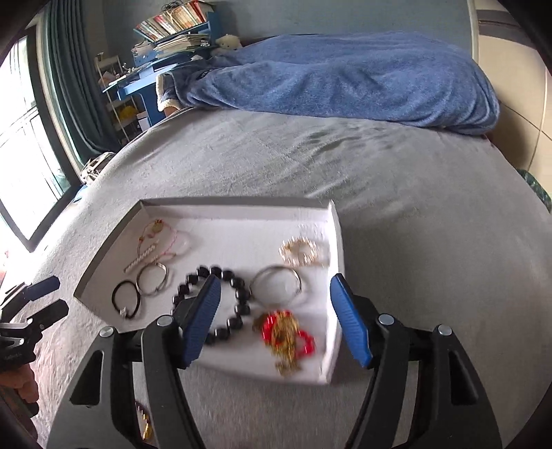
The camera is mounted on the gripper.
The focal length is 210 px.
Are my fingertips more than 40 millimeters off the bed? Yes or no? Yes.
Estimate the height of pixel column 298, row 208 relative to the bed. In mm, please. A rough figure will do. Roughly 22 millimeters.
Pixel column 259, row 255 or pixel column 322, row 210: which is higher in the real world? Pixel column 322, row 210.
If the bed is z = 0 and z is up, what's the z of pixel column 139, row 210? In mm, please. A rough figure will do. Roughly 22 millimeters.
